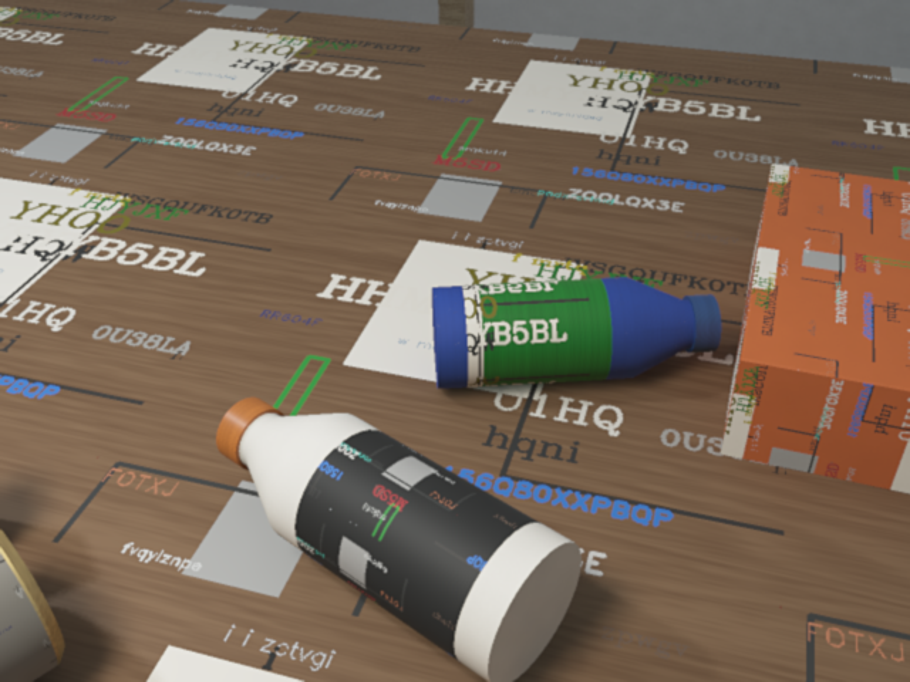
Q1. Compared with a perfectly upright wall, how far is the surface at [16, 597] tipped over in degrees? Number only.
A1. 41

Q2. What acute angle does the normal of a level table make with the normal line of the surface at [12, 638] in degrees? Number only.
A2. 70

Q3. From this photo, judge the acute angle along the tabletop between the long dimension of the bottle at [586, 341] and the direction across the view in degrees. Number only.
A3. 4

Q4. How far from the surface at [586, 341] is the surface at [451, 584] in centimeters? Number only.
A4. 17

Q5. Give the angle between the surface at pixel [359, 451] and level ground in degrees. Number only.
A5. 2

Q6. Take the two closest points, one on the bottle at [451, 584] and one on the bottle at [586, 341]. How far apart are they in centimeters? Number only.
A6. 6

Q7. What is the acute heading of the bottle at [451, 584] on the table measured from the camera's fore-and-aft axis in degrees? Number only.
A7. 50

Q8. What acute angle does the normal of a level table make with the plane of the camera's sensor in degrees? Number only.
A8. 37

